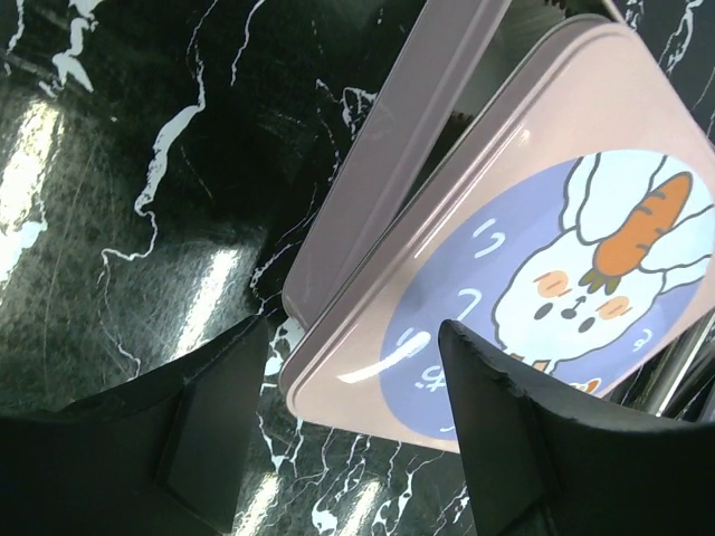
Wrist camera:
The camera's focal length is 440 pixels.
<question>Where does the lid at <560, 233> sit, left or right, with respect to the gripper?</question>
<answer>right</answer>
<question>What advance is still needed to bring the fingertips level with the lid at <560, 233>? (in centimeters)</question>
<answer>3.2</answer>
